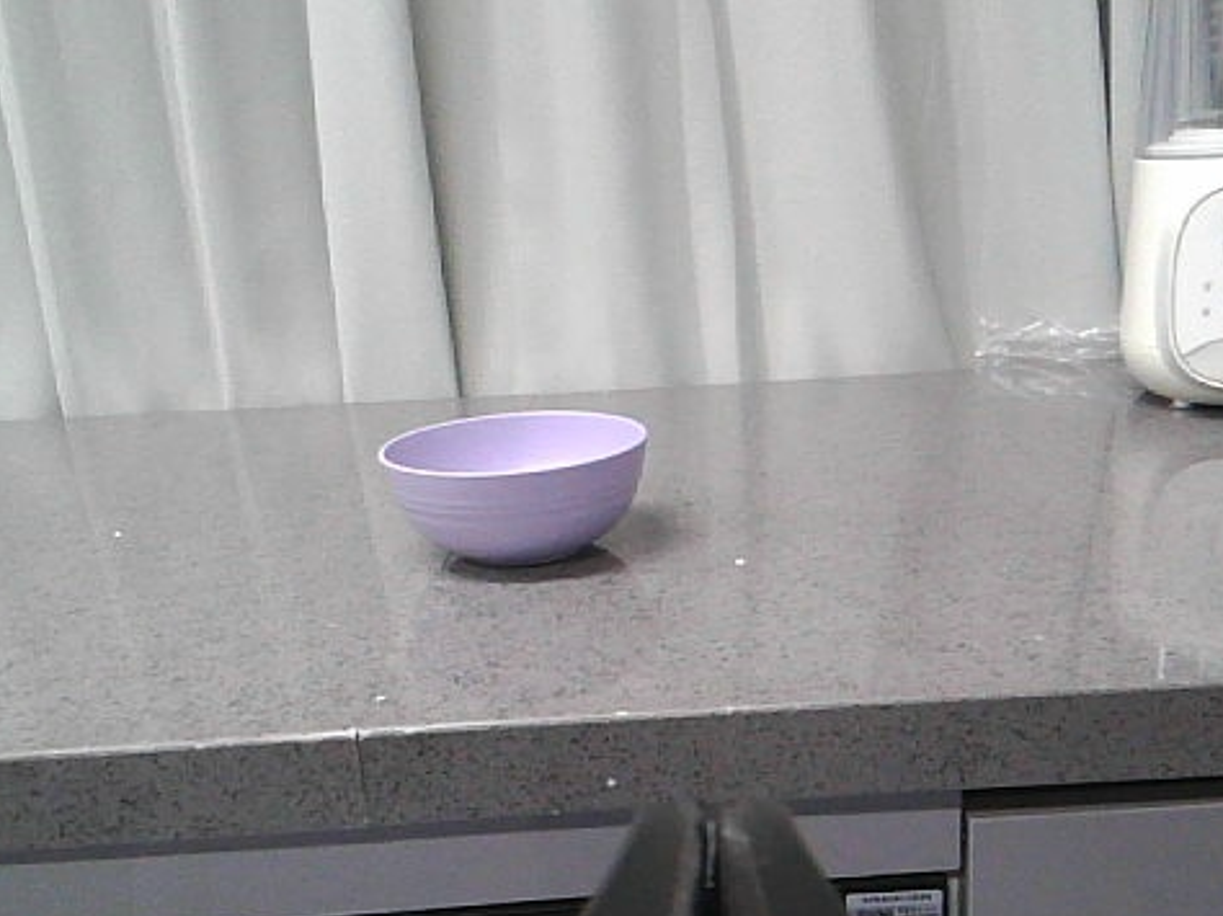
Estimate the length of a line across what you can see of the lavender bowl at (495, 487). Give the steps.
Real size ≈ 11.5 cm
Opposite edges: (393, 487), (636, 487)
Size in pixels = 636 - 393 = 243 px
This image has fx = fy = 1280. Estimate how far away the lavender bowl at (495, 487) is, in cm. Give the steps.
Distance from the camera = focal length × real size / size in pixels = 1280 × 11.5 / 243 = 60.6 cm
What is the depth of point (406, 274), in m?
1.03
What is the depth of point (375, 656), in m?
0.53
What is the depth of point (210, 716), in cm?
48.8
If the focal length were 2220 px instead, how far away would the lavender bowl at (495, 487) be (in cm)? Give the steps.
Distance from the camera = focal length × real size / size in pixels = 2220 × 11.5 / 243 = 105.1 cm
